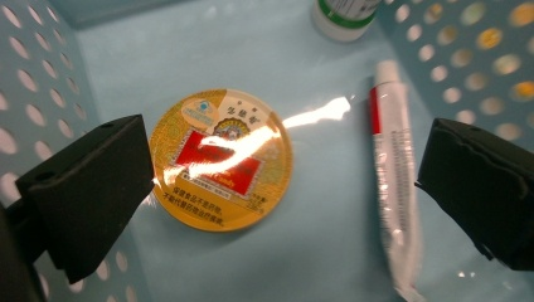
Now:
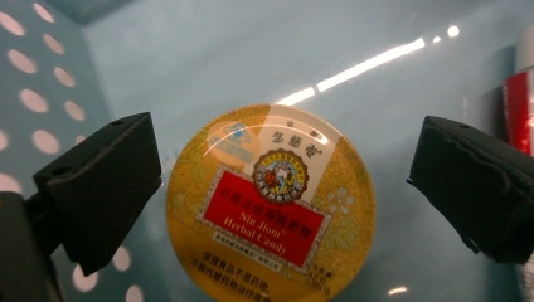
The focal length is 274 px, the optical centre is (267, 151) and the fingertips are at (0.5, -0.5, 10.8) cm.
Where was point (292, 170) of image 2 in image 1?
[239, 131]
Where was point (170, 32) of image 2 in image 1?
[150, 43]
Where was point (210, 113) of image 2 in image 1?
[184, 94]
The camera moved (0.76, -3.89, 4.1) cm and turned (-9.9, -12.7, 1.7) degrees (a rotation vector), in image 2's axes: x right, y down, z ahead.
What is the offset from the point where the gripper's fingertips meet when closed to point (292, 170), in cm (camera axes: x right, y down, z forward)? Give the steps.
In image 1: (239, 131)
Lens distortion: small
With the camera's turn undone = (239, 131) rotated by (9.9, 12.7, -1.7) degrees = (299, 82)
Disparity in y = 82 - 170 = -88 px
Pixels from centre = 82 - 151 = -69 px
Depth = (focal length * move down - pixels from centre * move ahead) / disparity = (274 * (-3.89) - (-69) * 4.1) / (-88) = (-1065.86 - (-282.9)) / (-88) = -782.96 / (-88) = 8.9 cm
Right of the camera = (x - centre x) * depth / focal length = (292 - 267) * 8.9 / 274 = 0.8 cm
Down from the camera = (y - centre y) * depth / focal length = (170 - 151) * 8.9 / 274 = 0.6 cm
From the fingertips = (right, down, depth) - fingertips = (0.8, 0.6, 8.9) - (0.5, -0.5, 10.8) = (0.3, 1.1, -1.9) cm
Would the fingertips close on that exact spot? yes
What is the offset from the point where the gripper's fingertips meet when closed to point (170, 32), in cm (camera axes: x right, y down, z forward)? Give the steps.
In image 1: (150, 43)
Lens distortion: small
With the camera's turn undone = (150, 43) rotated by (9.9, 12.7, -1.7) degrees = (206, -3)
Disparity in x = 206 - 170 = 36 px
Pixels from centre = 206 - 267 = -61 px
Depth = (focal length * move right - pixels from centre * move ahead) / disparity = (274 * 0.76 - (-61) * 4.1) / 36 = (208.24 - (-250.1)) / 36 = 458.34 / 36 = 12.7 cm
Right of the camera = (x - centre x) * depth / focal length = (170 - 267) * 12.7 / 274 = -4.5 cm
Down from the camera = (y - centre y) * depth / focal length = (32 - 151) * 12.7 / 274 = -5.5 cm
From the fingertips = (right, down, depth) - fingertips = (-4.5, -5.5, 12.7) - (0.5, -0.5, 10.8) = (-5.0, -5.0, 1.9) cm
Would the fingertips close on that exact spot? no
